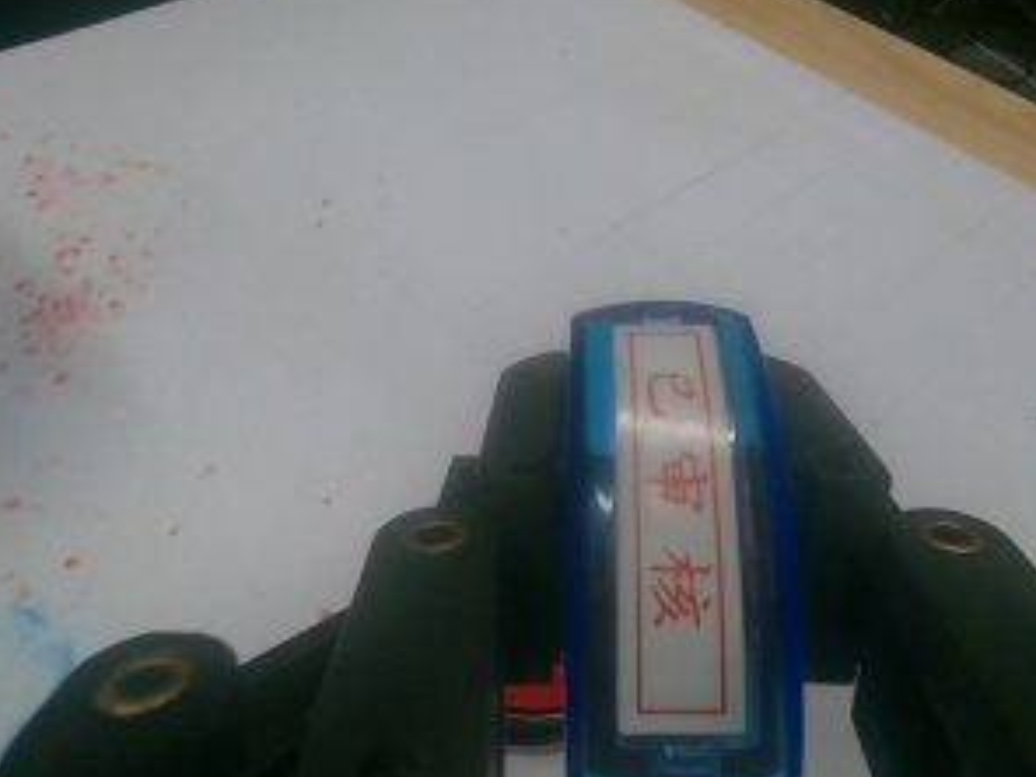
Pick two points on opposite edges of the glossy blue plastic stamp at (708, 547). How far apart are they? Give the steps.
Actual size: about 2.3 cm
Endpoints: (572, 547), (792, 547)
Size in the image = 792 - 572 = 220 px
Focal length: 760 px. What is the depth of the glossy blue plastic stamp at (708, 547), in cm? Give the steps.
Distance from the camera = focal length * actual size / size in the image = 760 * 2.3 / 220 = 7.9 cm
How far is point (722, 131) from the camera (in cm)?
33.3
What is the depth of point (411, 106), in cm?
33.6
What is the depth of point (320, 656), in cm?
7.0
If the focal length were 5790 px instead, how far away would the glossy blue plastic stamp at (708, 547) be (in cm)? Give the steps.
Distance from the camera = focal length * actual size / size in the image = 5790 * 2.3 / 220 = 60.5 cm
